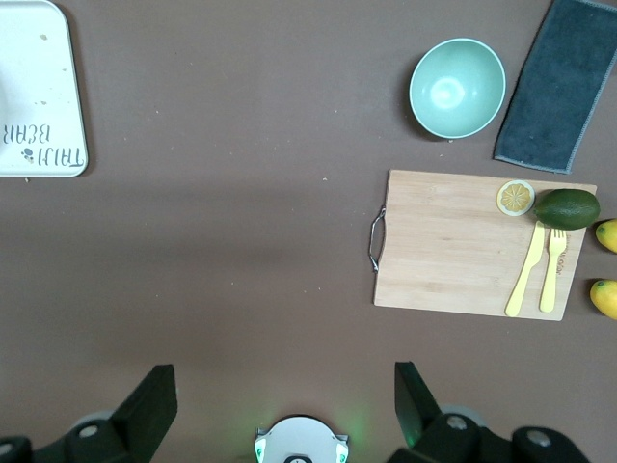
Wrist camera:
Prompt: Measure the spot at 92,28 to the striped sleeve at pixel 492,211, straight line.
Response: Not in frame

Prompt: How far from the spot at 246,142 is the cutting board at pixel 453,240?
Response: 38.0cm

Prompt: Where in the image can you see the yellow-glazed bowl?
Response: No yellow-glazed bowl in this image

